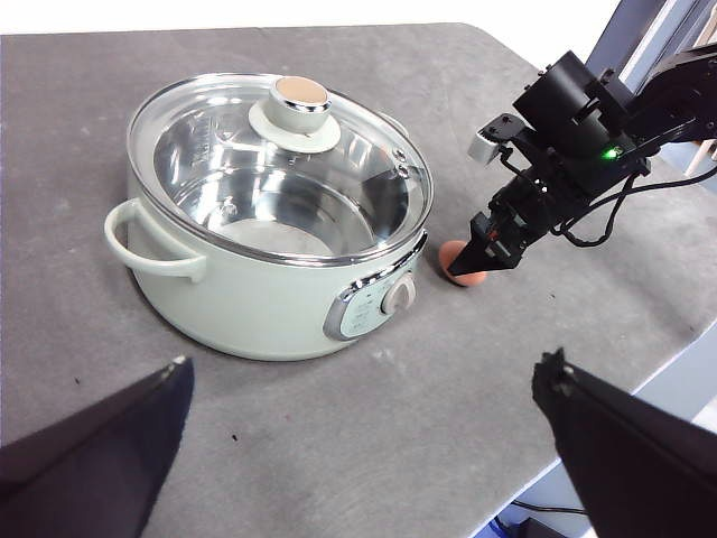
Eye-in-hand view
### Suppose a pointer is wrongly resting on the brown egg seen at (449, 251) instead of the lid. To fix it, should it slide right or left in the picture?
left

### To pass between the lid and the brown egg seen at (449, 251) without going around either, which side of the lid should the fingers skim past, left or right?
right

